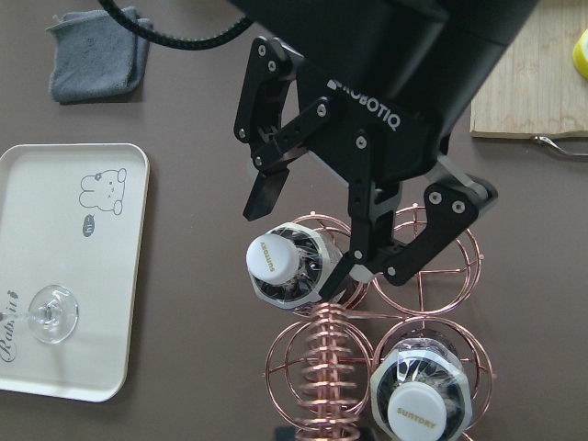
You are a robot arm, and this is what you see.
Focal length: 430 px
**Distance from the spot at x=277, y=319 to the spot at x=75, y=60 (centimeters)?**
43.4

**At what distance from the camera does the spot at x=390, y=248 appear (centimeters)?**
21.3

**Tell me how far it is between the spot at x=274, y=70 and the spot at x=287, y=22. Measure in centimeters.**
7.5

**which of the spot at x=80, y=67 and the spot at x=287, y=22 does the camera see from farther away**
spot at x=80, y=67

